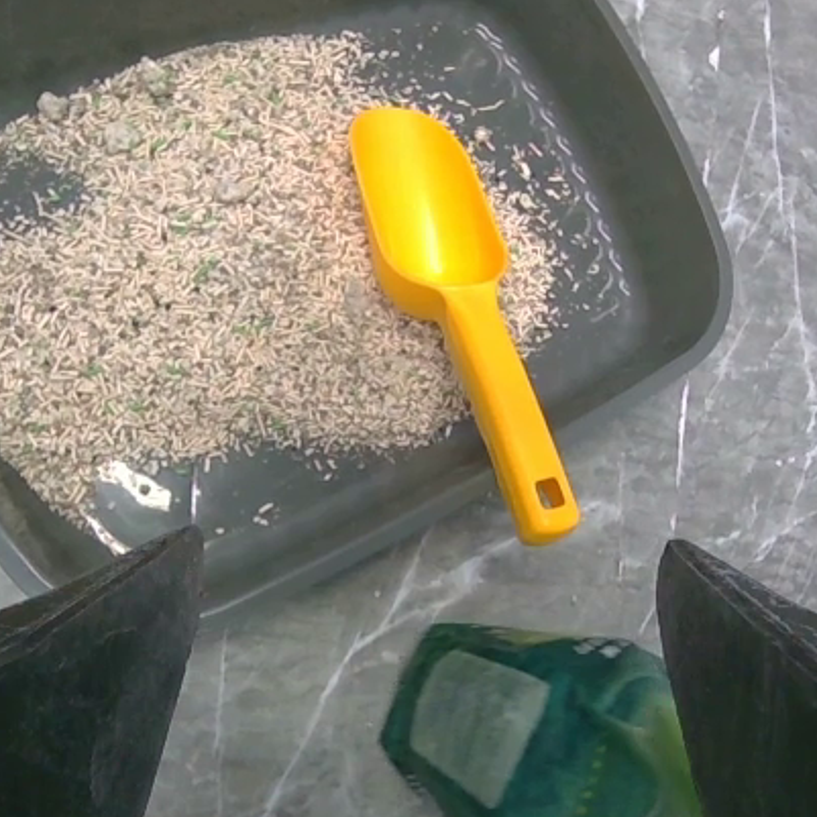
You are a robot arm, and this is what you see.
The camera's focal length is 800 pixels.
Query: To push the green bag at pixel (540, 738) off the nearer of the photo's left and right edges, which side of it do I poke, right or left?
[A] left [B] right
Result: A
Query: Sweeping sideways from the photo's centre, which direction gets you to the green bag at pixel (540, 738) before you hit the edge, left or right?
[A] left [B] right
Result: B
